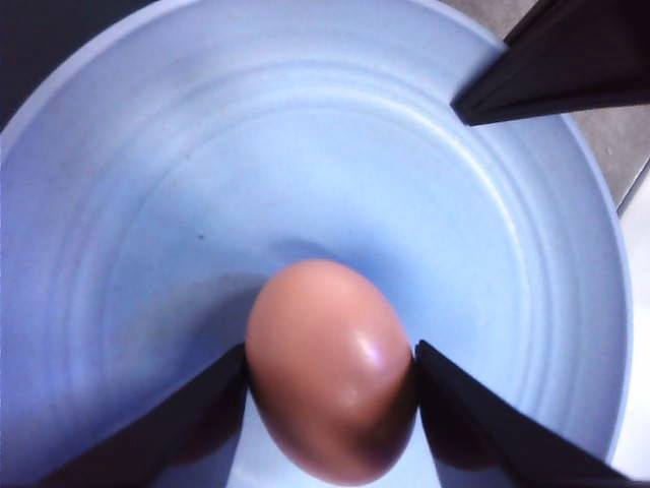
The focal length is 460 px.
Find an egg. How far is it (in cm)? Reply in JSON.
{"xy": [328, 348], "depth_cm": 10.5}
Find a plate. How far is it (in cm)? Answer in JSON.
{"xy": [219, 142], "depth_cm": 13.8}
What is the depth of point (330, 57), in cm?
14.0
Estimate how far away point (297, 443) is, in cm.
10.7
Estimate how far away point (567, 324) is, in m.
0.168
